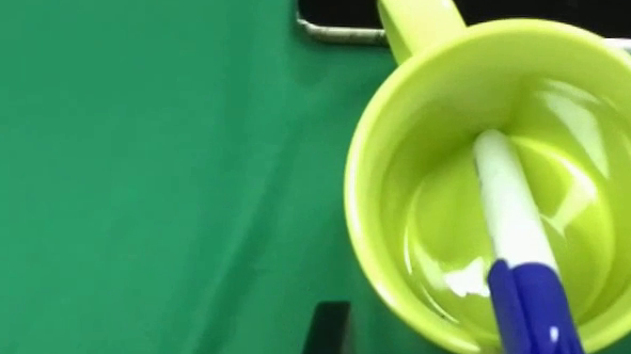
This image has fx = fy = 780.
Along the camera's viewing axis, point x=497, y=271 is seven inches out.
Along the camera's viewing axis, the marker near x=519, y=241 is seven inches out.
Along the camera's viewing axis, point x=330, y=236 is eleven inches out.
Along the camera's viewing axis, point x=145, y=132 is twelve inches out.
Along the camera's viewing axis, point x=25, y=254 is twelve inches out.
Along the camera's viewing axis, point x=462, y=42 is eight inches out.
The estimated distance from point x=133, y=230 to point x=497, y=271 is six inches.
In camera coordinates, point x=126, y=46 has a depth of thirteen inches.
